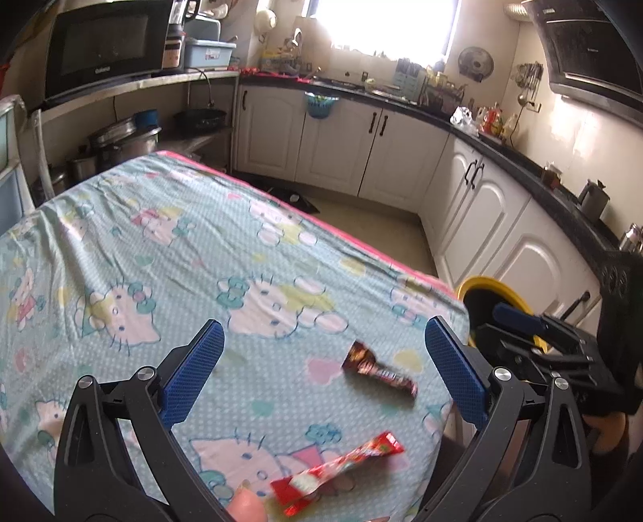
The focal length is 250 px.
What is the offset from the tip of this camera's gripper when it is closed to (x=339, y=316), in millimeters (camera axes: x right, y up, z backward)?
(21, -34, -144)

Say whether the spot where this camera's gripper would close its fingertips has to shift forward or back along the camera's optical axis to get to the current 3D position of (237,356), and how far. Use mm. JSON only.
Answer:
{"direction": "forward", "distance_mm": 82}

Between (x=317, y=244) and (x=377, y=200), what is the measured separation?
1.28 m

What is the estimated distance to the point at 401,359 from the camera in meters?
0.24

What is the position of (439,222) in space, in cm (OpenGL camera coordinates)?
(62.8, 18.0, -121.1)

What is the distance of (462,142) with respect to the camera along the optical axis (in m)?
1.02

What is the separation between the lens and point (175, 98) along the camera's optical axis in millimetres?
1088

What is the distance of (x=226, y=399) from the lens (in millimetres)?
179

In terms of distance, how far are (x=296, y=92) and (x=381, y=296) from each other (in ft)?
4.26

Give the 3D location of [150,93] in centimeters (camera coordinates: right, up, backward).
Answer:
(-91.9, 87.1, -87.1)

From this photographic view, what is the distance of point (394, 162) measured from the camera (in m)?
1.35

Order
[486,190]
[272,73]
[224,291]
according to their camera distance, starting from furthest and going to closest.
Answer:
[272,73] → [486,190] → [224,291]

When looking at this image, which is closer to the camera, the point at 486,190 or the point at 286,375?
the point at 286,375

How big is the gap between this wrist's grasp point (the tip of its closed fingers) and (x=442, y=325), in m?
0.06

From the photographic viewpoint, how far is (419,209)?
1515 millimetres

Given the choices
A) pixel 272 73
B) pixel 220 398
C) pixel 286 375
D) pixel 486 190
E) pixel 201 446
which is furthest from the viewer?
pixel 272 73

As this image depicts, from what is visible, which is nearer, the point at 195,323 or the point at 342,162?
the point at 195,323

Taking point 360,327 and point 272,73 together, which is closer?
point 360,327

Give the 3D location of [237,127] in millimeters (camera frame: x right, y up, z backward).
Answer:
(-519, 796, -1321)

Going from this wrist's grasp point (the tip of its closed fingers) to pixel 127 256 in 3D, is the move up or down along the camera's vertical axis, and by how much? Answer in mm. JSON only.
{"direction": "up", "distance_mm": 34}

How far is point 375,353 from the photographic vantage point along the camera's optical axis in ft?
0.81

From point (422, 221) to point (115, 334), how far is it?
156.2 cm

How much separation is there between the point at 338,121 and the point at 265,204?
1.09 metres

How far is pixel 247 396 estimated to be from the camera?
0.612ft

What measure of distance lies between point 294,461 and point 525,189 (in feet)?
2.82

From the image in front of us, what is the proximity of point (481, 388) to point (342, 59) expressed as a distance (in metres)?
2.02

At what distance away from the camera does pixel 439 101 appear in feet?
4.54
